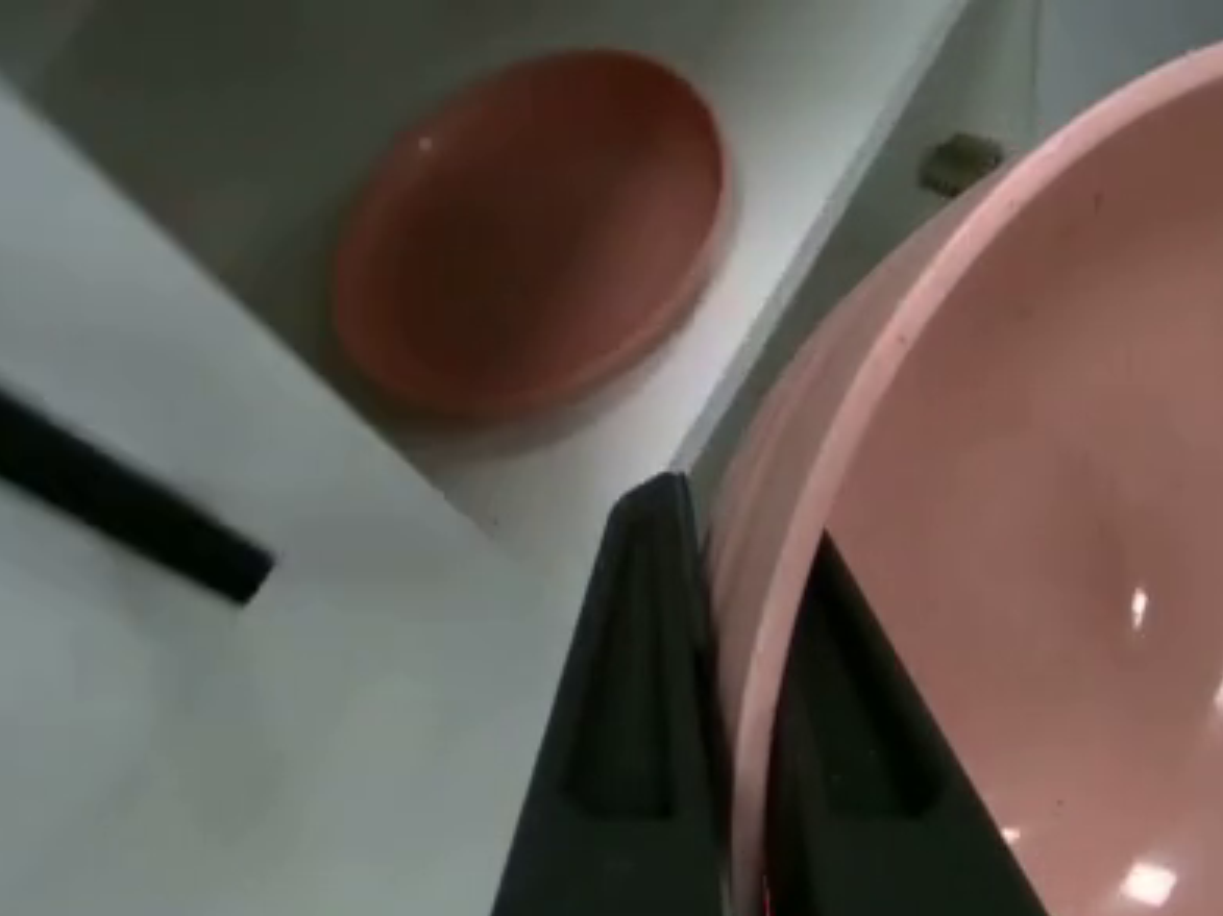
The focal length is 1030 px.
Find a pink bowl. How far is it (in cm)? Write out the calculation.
Pixel: (530, 239)
Edge pixels: (351, 358), (710, 119)
Size in the image = √((710 − 351)² + (358 − 119)²) = 431 px
Real size ≈ 16.4 cm
Distance = focal length × real size / size in the image = 1030 × 16.4 / 431 = 39.2 cm
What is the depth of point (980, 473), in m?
0.15
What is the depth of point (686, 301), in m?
0.37
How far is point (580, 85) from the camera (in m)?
0.41
